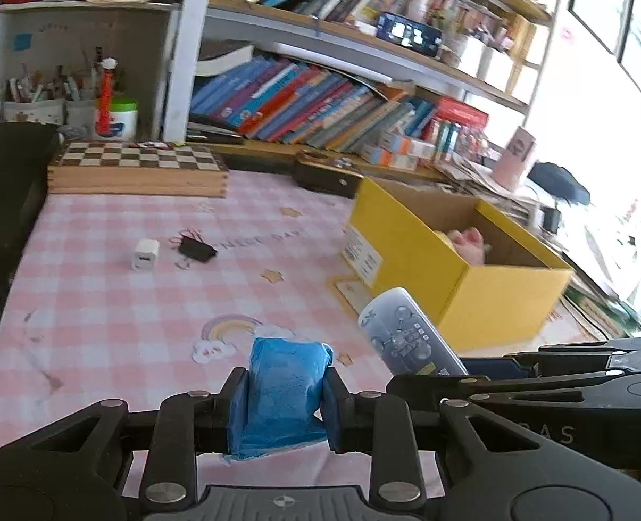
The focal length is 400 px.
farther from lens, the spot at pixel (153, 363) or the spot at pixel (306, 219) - the spot at pixel (306, 219)
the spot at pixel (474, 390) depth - 13.5 cm
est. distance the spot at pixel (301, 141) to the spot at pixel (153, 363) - 68.9 cm
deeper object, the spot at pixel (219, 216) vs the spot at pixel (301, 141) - the spot at pixel (301, 141)
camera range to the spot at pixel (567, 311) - 63.0 cm
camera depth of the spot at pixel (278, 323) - 39.4 cm
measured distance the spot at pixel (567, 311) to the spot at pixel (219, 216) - 62.7 cm
